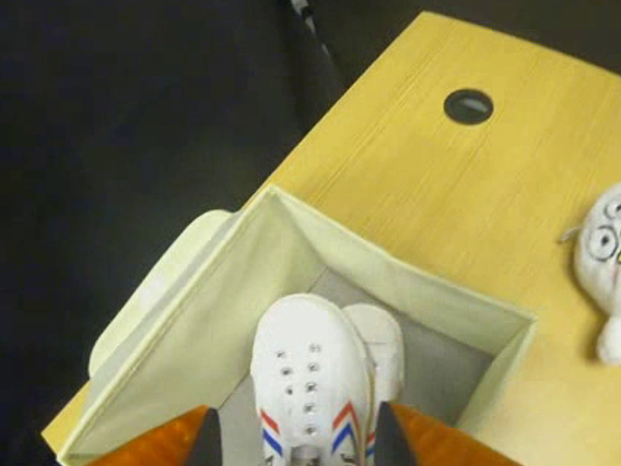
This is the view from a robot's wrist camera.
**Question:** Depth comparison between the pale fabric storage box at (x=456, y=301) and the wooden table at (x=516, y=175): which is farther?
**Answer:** wooden table

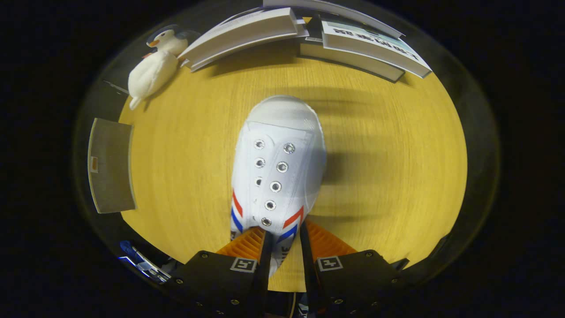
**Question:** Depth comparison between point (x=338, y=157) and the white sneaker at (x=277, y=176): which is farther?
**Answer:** point (x=338, y=157)

